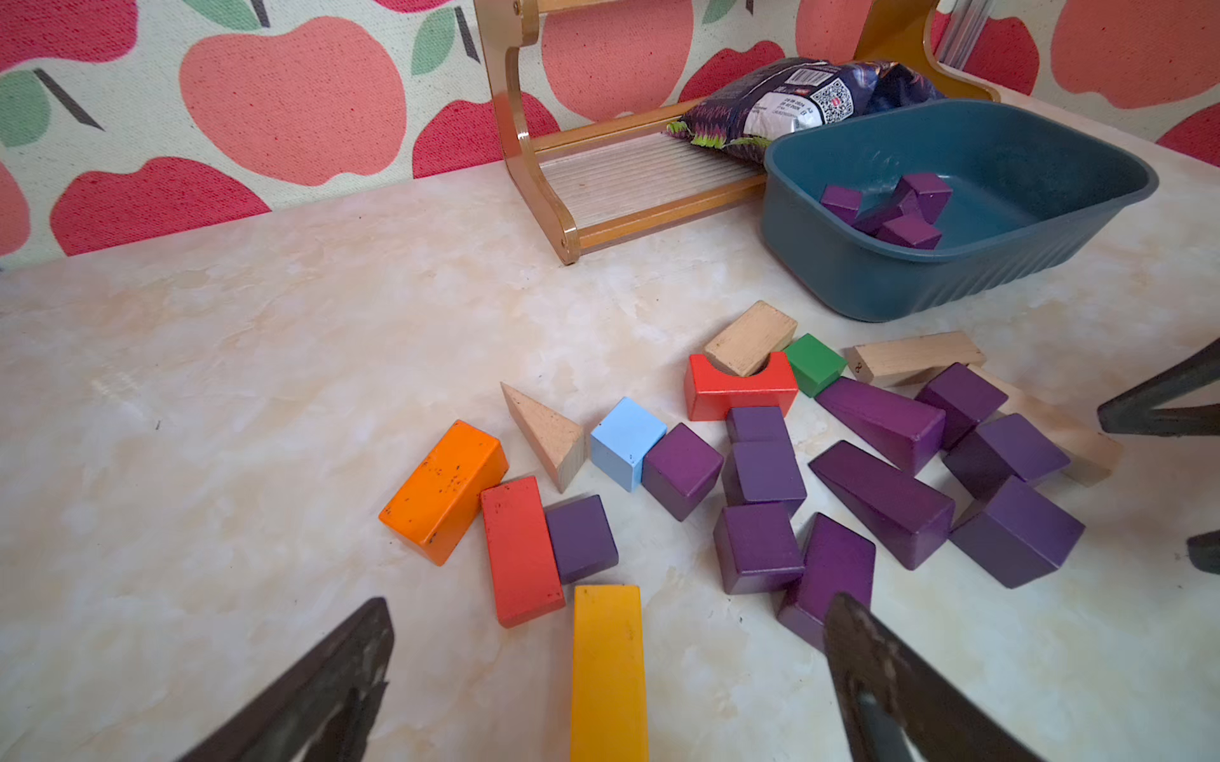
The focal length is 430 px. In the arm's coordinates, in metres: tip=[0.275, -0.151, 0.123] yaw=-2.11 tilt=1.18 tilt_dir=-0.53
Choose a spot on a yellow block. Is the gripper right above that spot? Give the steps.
Yellow block: at (607, 644)
Spot straight below the gripper: (610, 679)
Error right in the image ≈ -0.001 m
Error up in the image ≈ 0.012 m
Image right, in the arm's axes = (cos(yaw), sin(yaw)) = (cos(-2.11), sin(-2.11)) = (-0.513, -0.858)
Image up, in the arm's axes = (-sin(yaw), cos(yaw)) = (0.858, -0.513)
Move = error right × image right + error up × image up = -0.001 × (-0.513, -0.858) + 0.012 × (0.858, -0.513) = (0.011, -0.005) m
Goal = tip + move = (0.275, -0.151) + (0.011, -0.005) = (0.286, -0.156) m
Length of the move = √(0.011² + (-0.005)²) = 0.012 m
Lined up (within 0.02 m)? 0.012 < 0.02, so yes
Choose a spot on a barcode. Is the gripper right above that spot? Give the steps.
Barcode: at (811, 77)
Spot straight below the gripper: (610, 679)
Error right in the image ≈ 0.186 m
Error up in the image ≈ 0.406 m
Image right, in the arm's axes = (cos(yaw), sin(yaw)) = (cos(-2.11), sin(-2.11)) = (-0.513, -0.858)
Image up, in the arm's axes = (-sin(yaw), cos(yaw)) = (0.858, -0.513)
Move = error right × image right + error up × image up = 0.186 × (-0.513, -0.858) + 0.406 × (0.858, -0.513) = (0.253, -0.368) m
Goal = tip + move = (0.275, -0.151) + (0.253, -0.368) = (0.528, -0.519) m
Length of the move = √(0.253² + (-0.368)²) = 0.447 m
Lined up (within 0.02 m)? 0.447 ≥ 0.02, so no
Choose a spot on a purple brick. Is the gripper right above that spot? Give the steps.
Purple brick: at (1018, 535)
Spot straight below the gripper: (610, 679)
Error right in the image ≈ 0.178 m
Error up in the image ≈ 0.046 m
Image right, in the arm's axes = (cos(yaw), sin(yaw)) = (cos(-2.11), sin(-2.11)) = (-0.513, -0.858)
Image up, in the arm's axes = (-sin(yaw), cos(yaw)) = (0.858, -0.513)
Move = error right × image right + error up × image up = 0.178 × (-0.513, -0.858) + 0.046 × (0.858, -0.513) = (-0.052, -0.176) m
Goal = tip + move = (0.275, -0.151) + (-0.052, -0.176) = (0.223, -0.327) m
Length of the move = √((-0.052)² + (-0.176)²) = 0.184 m
Lined up (within 0.02 m)? 0.184 ≥ 0.02, so no
